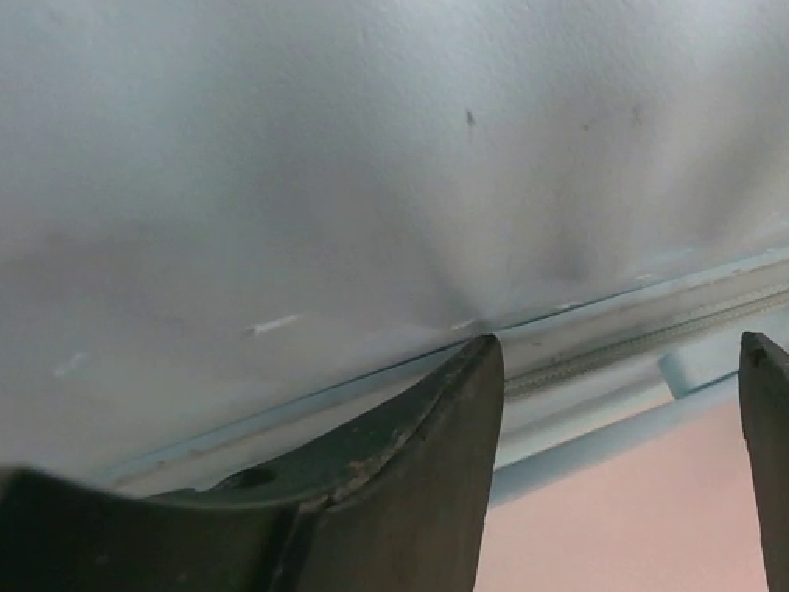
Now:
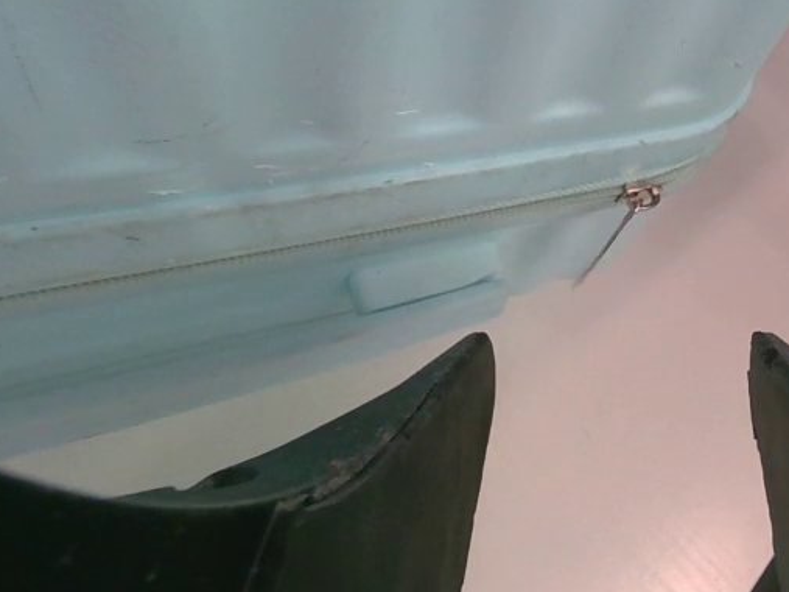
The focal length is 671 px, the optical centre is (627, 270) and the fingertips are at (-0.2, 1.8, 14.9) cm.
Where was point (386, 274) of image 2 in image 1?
[701, 349]
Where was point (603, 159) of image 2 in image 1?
out of view
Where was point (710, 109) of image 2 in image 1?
out of view
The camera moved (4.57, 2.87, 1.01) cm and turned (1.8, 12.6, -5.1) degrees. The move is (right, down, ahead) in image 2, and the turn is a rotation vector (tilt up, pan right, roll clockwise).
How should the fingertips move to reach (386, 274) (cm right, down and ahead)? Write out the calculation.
In image 1: (701, 349)
Lens distortion: small
With the camera's turn undone = (701, 349) rotated by (-1.8, -12.6, 5.1) degrees = (545, 370)
Disparity in x = 545 − 386 = 159 px
Pixels from centre = 545 − 627 = -82 px
Depth = (focal length × move right − pixels from centre × move ahead) ÷ disparity = (671 × 4.57 − (-82) × 1.01) ÷ 159 = (3066.47 − (-82.82)) ÷ 159 = 3149.29 ÷ 159 = 19.8 cm
Right of the camera = (x − centre x) × depth ÷ focal length = (386 − 627) × 19.8 ÷ 671 = -7.1 cm
Down from the camera = (y − centre y) × depth ÷ focal length = (274 − 270) × 19.8 ÷ 671 = 0.1 cm
From the fingertips = (right, down, depth) − fingertips = (-7.1, 0.1, 19.8) − (-0.2, 1.8, 14.9) = (-6.9, -1.7, 4.9) cm
Between the fingers? no
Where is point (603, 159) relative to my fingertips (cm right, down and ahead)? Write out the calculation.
In image 1: out of view, so can't triangulate
Depth ≈ 18.2 cm
Right of the camera = (x − centre x) × depth ÷ focal length = (603 − 627) × 18.2 ÷ 671 = -0.7 cm
Down from the camera = (y − centre y) × depth ÷ focal length = (159 − 270) × 18.2 ÷ 671 = -3.0 cm
From the fingertips = (right, down, depth) − fingertips = (-0.7, -3.0, 18.2) − (-0.2, 1.8, 14.9) = (-0.5, -4.8, 3.3) cm
Between the fingers? no
